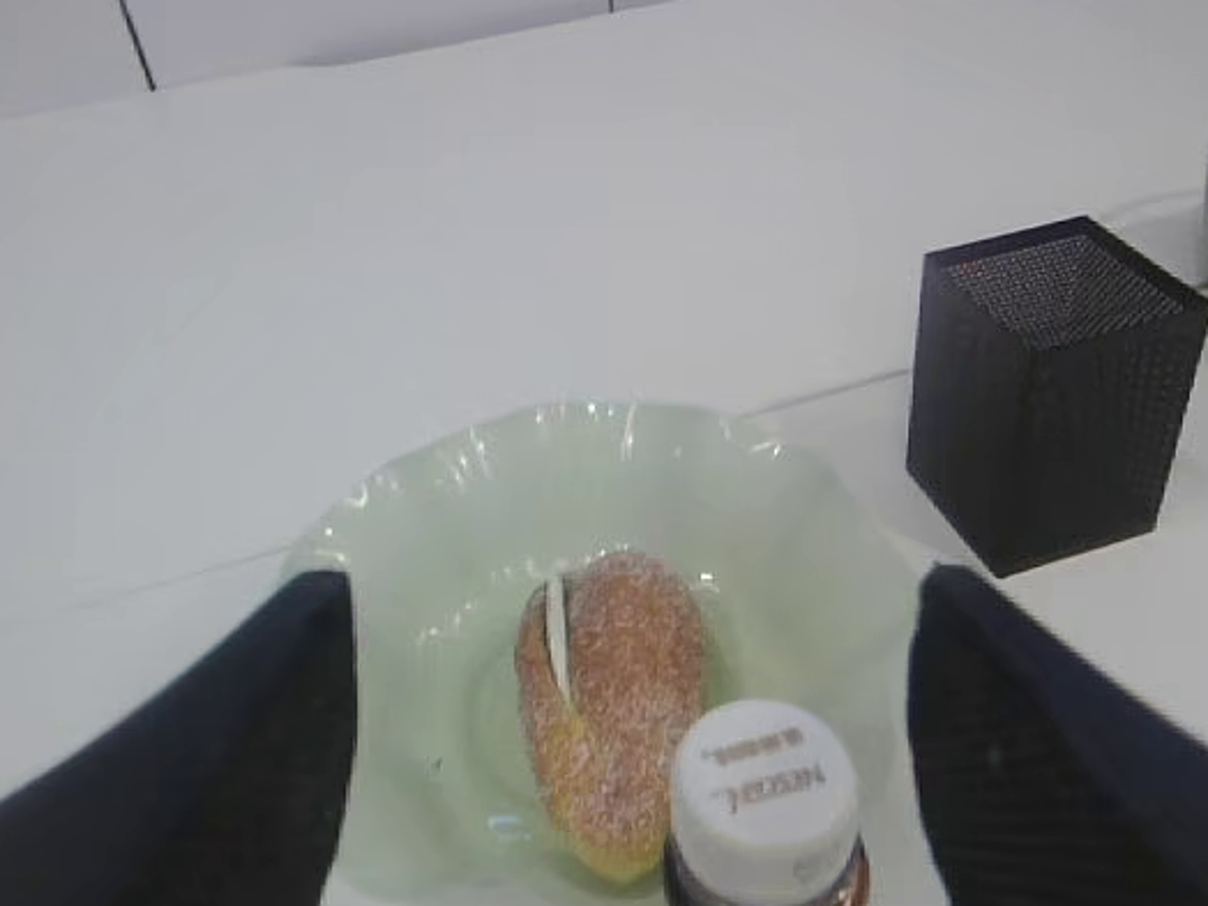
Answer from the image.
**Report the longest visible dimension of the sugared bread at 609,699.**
9.7 cm

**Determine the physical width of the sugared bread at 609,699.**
5.3 cm

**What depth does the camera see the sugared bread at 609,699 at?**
33.6 cm

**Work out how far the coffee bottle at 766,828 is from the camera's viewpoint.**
18.5 cm

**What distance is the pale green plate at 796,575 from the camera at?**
41.2 cm

